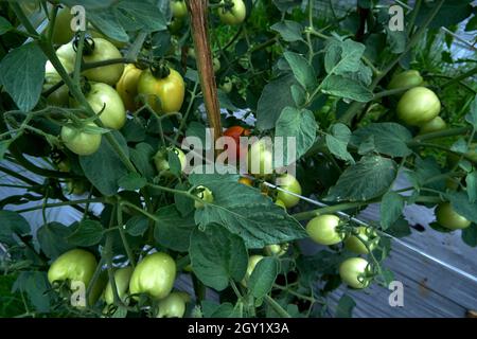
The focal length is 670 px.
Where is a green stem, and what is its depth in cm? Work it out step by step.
Location: (59, 204)
Endpoints: (15, 211), (103, 199)
Size in pixels = √((103 - 15)² + (211 - 199)²) = 89 px
Real size ≈ 10.2 cm
Distance from the camera = focal length × real size / size in pixels = 670 × 10.2 / 89 = 76.8 cm
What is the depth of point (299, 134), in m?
0.636
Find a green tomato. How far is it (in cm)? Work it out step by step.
Location: (106, 105)
Endpoints: (90, 83), (123, 125)
Size in pixels = √((123 - 90)² + (125 - 83)²) = 53 px
Real size ≈ 5.6 cm
Distance from the camera = focal length × real size / size in pixels = 670 × 5.6 / 53 = 70.8 cm
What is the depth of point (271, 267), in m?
0.648
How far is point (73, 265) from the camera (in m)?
0.739
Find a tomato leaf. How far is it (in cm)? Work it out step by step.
Location: (246, 212)
Endpoints: (189, 178), (302, 237)
Size in pixels = √((302 - 189)² + (237 - 178)²) = 127 px
Real size ≈ 12.4 cm
Distance from the camera = focal length × real size / size in pixels = 670 × 12.4 / 127 = 65.4 cm
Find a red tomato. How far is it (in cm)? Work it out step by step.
Location: (236, 139)
Endpoints: (235, 126), (237, 160)
Size in pixels = √((237 - 235)² + (160 - 126)²) = 34 px
Real size ≈ 4.3 cm
Distance from the camera = focal length × real size / size in pixels = 670 × 4.3 / 34 = 84.7 cm
